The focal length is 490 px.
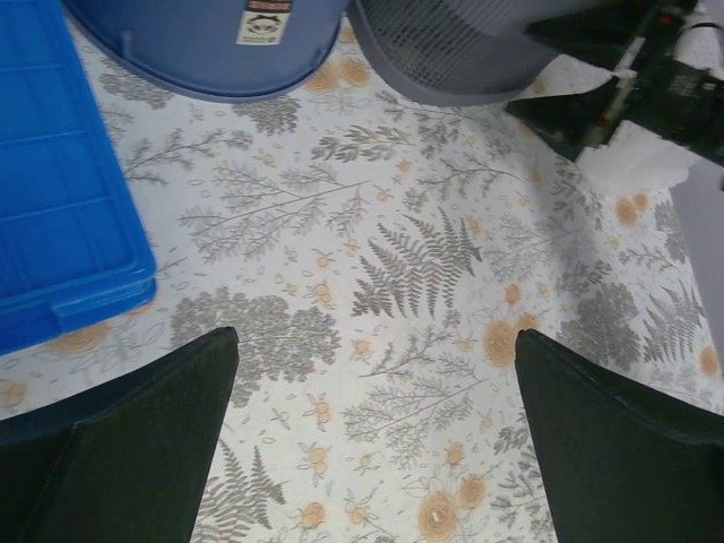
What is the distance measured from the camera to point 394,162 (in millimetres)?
465

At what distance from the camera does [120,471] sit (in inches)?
3.39

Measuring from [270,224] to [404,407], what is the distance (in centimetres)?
19.4

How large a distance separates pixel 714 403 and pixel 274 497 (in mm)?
598

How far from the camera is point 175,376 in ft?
0.35

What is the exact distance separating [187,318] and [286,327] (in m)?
0.07

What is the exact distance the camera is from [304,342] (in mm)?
395

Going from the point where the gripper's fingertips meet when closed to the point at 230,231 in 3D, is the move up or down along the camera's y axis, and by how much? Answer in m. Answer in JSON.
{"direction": "up", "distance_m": 0.052}

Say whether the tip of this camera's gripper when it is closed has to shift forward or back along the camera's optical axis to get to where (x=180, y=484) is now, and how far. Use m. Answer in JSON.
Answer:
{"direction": "back", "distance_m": 0.039}

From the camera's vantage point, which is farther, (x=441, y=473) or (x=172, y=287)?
(x=441, y=473)

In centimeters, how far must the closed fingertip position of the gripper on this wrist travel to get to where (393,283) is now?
29.3

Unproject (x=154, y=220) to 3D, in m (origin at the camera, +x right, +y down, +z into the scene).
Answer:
(-0.152, -0.038, 0.363)

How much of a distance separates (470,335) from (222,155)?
27.6 centimetres

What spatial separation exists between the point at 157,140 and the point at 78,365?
0.562ft

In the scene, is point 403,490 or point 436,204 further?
point 436,204

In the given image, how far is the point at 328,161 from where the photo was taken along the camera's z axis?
0.43 meters

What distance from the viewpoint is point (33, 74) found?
270mm

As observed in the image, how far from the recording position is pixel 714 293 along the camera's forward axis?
667mm

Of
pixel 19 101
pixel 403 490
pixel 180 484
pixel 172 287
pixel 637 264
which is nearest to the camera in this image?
pixel 180 484

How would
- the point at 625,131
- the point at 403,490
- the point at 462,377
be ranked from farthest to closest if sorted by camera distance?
the point at 625,131
the point at 462,377
the point at 403,490

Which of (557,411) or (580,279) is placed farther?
(580,279)

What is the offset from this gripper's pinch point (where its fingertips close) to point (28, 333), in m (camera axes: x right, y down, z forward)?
(-0.202, 0.016, 0.145)

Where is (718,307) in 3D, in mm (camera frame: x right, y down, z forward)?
(514, 51, 668)

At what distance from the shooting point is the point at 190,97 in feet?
1.28

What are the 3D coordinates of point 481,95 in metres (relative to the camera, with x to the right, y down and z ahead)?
(0.126, -0.185, 0.507)

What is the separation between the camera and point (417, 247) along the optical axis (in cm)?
45.9

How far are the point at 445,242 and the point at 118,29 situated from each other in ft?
1.03
